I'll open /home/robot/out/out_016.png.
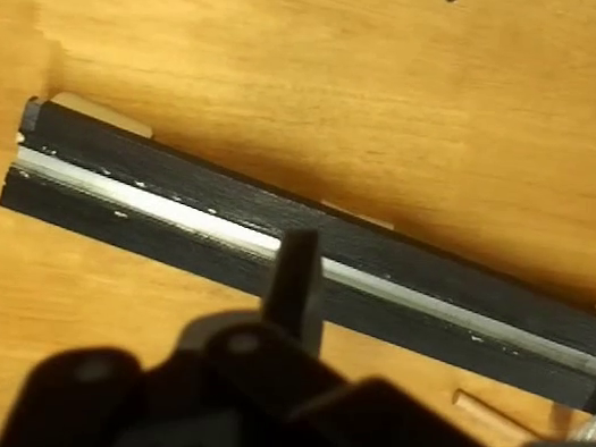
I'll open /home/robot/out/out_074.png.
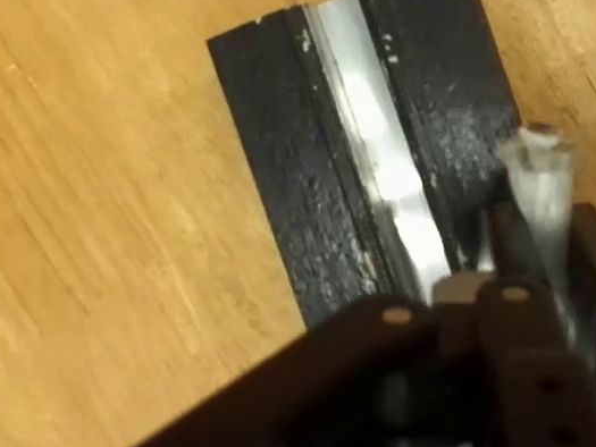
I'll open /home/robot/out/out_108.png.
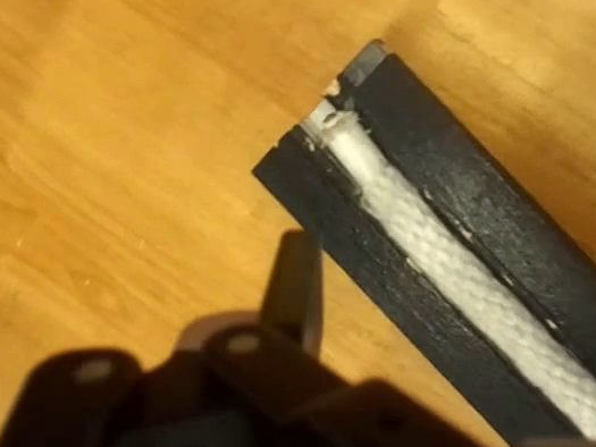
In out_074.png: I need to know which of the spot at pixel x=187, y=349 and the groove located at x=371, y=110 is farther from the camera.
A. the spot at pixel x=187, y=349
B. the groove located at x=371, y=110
A
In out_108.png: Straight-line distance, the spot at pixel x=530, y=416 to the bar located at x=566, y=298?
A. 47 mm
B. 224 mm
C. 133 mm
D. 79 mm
A
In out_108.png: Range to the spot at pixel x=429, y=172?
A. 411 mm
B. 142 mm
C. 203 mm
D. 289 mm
D
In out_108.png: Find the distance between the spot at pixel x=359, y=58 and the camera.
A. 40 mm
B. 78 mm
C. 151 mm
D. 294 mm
D
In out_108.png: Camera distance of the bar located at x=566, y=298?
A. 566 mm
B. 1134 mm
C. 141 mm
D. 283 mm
D
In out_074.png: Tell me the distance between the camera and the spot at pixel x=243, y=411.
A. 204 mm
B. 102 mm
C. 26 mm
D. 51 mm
B
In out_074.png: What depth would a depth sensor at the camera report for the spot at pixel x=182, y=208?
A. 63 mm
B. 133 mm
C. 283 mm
C
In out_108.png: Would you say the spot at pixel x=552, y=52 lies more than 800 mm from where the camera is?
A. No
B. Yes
A
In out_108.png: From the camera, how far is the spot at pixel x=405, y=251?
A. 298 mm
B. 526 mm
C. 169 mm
A
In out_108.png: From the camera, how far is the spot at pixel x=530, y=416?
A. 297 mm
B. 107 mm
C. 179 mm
A
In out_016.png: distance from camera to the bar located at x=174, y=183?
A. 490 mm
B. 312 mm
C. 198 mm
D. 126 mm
A
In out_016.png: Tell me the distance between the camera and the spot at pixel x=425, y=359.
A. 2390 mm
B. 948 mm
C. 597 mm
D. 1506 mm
C
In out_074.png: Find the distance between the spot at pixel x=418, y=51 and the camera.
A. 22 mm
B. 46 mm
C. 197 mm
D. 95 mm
C
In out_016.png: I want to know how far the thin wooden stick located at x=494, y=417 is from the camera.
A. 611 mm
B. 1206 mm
A
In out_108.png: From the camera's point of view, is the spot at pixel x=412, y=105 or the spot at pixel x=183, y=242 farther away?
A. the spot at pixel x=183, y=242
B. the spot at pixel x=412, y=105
A
